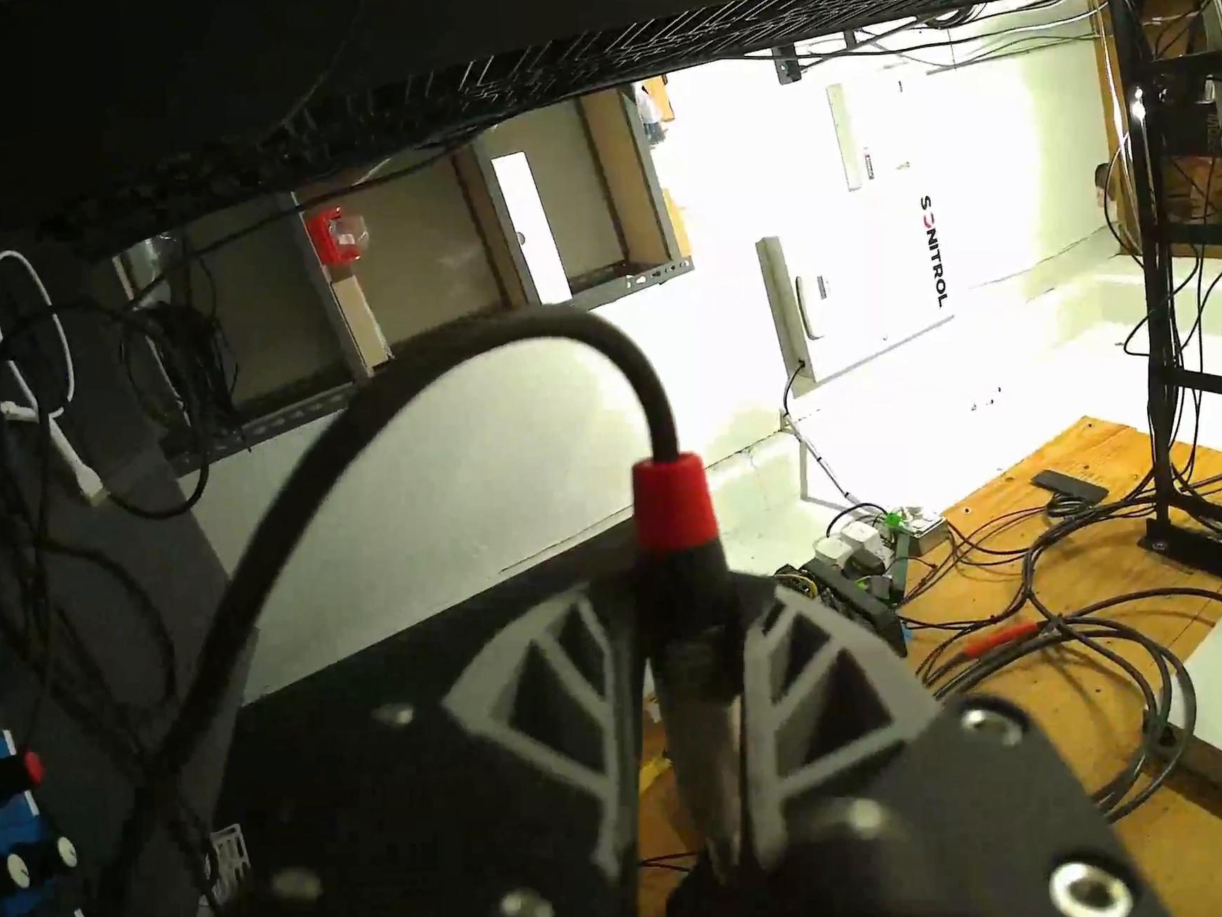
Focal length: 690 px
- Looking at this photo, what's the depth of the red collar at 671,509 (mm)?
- 112mm
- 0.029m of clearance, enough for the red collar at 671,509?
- yes
